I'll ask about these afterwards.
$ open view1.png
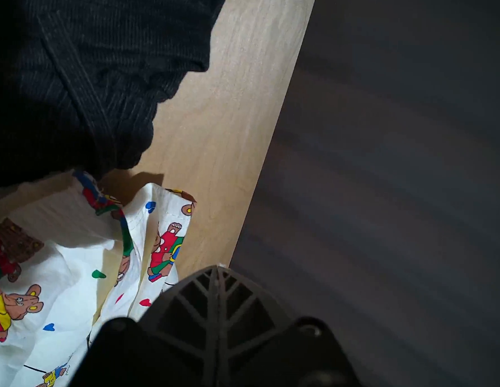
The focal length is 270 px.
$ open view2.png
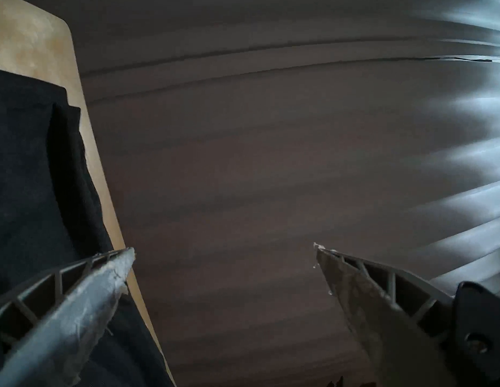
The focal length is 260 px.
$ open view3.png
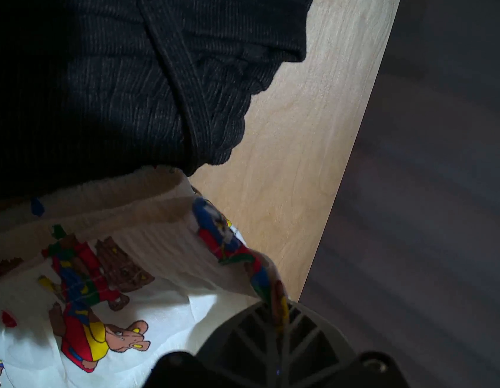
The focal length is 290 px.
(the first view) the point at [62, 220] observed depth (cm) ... 10.0
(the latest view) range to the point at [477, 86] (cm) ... 55.8
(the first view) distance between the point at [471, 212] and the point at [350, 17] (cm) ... 55.1
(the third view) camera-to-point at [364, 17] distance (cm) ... 20.1
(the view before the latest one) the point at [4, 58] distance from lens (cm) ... 17.8
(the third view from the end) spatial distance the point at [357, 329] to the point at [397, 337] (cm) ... 13.1
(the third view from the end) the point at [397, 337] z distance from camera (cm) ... 77.6
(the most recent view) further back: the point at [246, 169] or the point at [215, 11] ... point at [246, 169]
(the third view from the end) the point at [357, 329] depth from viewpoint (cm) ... 86.3
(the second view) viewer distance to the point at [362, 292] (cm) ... 8.3
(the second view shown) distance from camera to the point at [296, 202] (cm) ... 102.9
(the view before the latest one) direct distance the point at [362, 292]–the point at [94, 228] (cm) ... 25.7
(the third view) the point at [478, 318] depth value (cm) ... 62.8
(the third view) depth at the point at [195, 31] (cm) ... 10.8
